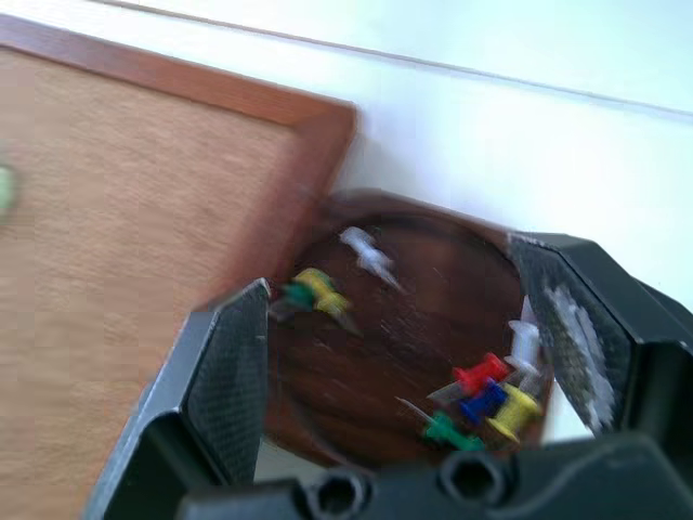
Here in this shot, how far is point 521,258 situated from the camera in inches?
3.71

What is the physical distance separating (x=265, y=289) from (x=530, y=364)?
0.249 ft

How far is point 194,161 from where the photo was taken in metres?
0.153

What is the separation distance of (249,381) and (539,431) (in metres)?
0.082

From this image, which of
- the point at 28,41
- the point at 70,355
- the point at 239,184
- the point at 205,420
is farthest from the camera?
the point at 28,41

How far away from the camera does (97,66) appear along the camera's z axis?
0.175 metres

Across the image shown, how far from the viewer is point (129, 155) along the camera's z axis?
0.155 meters

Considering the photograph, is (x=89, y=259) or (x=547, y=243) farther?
(x=89, y=259)

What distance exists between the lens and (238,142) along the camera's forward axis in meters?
0.155

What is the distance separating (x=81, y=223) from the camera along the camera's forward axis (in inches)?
5.69

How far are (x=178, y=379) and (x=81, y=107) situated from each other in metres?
0.149

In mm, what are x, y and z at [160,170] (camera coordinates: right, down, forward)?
(-65, -32, 152)

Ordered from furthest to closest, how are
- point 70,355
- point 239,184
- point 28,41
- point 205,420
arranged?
point 28,41 → point 239,184 → point 70,355 → point 205,420

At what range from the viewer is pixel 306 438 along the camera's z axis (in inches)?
4.54

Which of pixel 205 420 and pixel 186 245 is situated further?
pixel 186 245

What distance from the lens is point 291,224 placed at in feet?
0.457

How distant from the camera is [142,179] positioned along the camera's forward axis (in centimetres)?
15.0

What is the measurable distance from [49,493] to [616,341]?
13.6cm

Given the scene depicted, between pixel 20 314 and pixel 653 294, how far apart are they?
0.164 meters

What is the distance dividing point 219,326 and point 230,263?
0.063 meters

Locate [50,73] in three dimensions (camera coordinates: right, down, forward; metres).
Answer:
(-0.121, -0.078, 0.176)

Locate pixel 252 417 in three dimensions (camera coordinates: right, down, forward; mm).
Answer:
(-17, 30, 81)

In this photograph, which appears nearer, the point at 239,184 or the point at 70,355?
the point at 70,355
